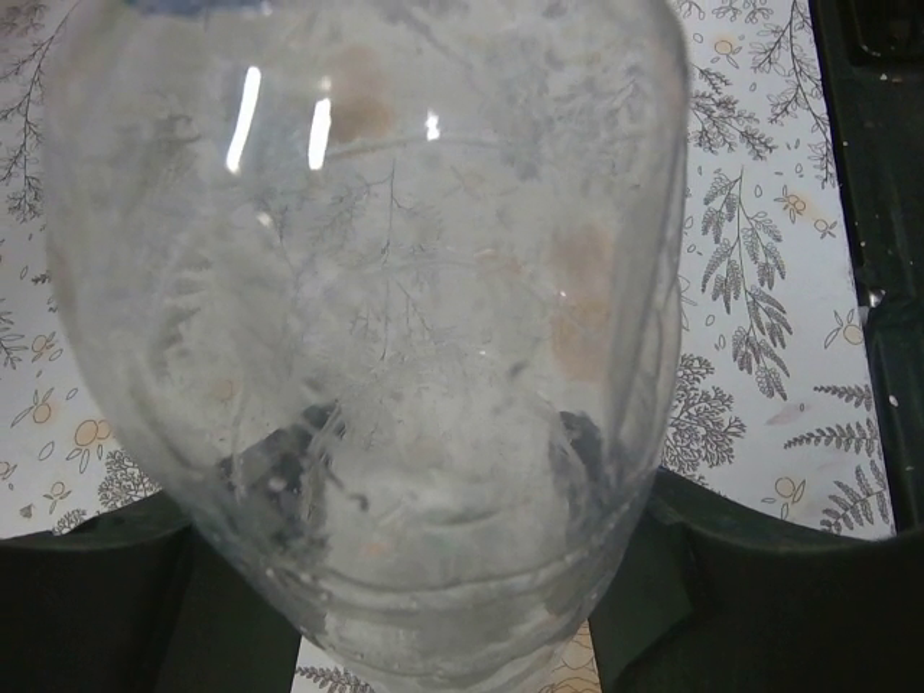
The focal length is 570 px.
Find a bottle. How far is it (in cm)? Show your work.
Pixel: (364, 237)
Edges: (72, 346), (677, 346)
Size in the image = 677 - 72 = 605 px
Physical size ≈ 26.6 cm
Distance from the camera = focal length × physical size / size in the image = 570 × 26.6 / 605 = 25.1 cm
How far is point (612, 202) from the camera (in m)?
0.259
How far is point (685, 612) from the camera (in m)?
0.072
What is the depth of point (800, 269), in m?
0.244
